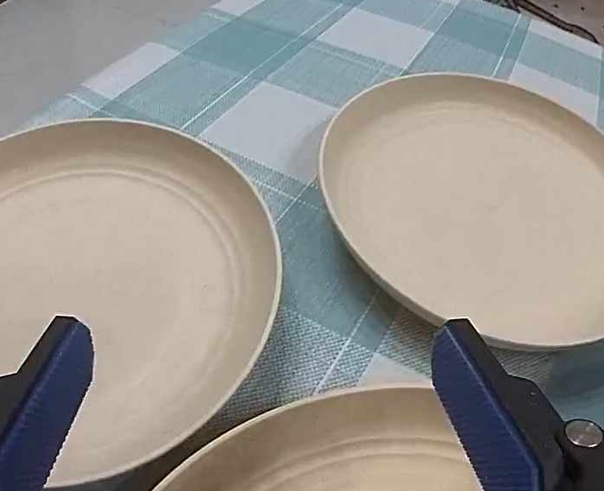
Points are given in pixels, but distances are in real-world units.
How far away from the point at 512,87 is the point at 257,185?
17.7 cm

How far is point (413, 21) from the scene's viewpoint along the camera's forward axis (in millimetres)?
423

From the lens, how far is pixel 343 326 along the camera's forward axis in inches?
8.92

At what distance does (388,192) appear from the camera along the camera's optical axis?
27.6cm

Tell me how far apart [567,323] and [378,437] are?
4.34 inches

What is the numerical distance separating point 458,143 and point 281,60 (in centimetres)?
14.4

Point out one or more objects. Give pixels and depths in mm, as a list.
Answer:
- checked tablecloth [418,42]: 396 mm

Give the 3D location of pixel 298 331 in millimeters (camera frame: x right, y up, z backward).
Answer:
(-1, -37, -223)

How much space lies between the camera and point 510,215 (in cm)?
27.5

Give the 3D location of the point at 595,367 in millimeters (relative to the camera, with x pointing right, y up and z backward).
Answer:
(137, -59, -216)

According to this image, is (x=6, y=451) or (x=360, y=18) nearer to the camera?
(x=6, y=451)

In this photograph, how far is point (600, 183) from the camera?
0.281m

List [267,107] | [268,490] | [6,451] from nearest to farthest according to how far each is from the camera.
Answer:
1. [6,451]
2. [268,490]
3. [267,107]

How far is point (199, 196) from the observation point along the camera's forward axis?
256mm

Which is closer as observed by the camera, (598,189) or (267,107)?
(598,189)

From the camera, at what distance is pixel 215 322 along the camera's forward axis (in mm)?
220

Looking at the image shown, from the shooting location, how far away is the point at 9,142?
9.94 inches

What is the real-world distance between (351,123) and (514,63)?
19.5cm
